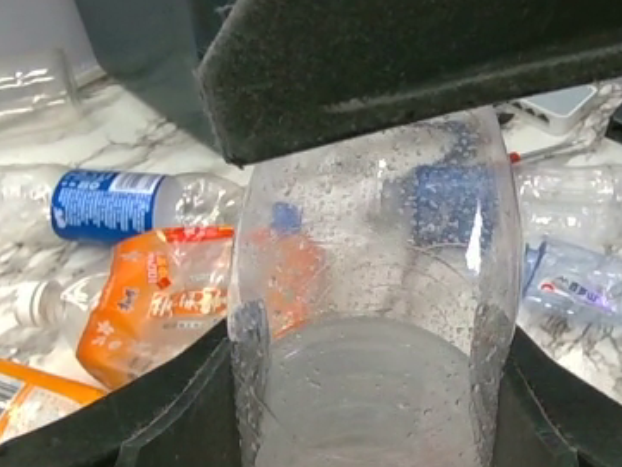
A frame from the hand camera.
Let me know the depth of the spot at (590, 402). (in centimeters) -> 8.7 centimeters.
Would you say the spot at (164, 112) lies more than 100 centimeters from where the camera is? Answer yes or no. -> No.
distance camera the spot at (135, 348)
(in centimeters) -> 42.2 centimeters.
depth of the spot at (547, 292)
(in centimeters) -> 45.8 centimeters.
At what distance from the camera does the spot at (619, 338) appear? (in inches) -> 17.9 inches.
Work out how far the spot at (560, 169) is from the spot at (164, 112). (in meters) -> 0.365 meters.
